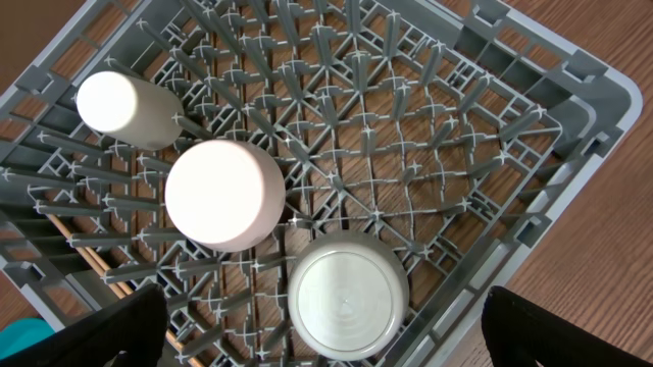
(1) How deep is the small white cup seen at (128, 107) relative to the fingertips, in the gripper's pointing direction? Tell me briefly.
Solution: Approximately 0.231m.
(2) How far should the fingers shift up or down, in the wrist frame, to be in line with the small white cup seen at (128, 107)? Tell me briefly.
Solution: Just 0.008m up.
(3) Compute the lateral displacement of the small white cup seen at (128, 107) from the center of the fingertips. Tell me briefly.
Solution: 0.182m to the left to line up with the small white cup seen at (128, 107).
